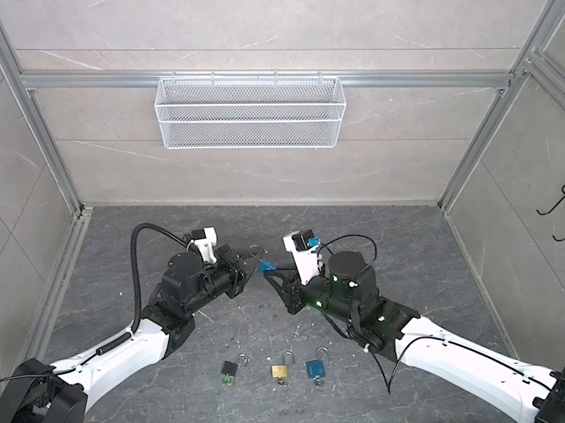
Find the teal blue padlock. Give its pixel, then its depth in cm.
(315, 367), 89.4 cm
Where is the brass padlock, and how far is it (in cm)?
(281, 370), 89.2 cm
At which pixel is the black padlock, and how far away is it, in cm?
(229, 369), 88.6 cm
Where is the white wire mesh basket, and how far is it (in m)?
(187, 120), 0.956 m
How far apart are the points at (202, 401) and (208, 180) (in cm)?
64.0
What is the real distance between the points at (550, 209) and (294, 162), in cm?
62.5
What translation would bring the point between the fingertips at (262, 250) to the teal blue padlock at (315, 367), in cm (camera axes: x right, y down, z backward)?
12.9, 27.4, -10.9
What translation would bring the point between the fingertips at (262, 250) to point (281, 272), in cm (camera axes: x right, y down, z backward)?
3.3, 3.8, 6.9
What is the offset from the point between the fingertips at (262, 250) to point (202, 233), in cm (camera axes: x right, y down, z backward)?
-12.1, -3.5, 1.0
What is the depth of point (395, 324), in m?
0.579
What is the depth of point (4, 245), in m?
0.909
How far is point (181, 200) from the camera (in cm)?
126.3
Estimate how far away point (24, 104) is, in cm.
95.8
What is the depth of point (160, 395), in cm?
86.0
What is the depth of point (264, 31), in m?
0.862
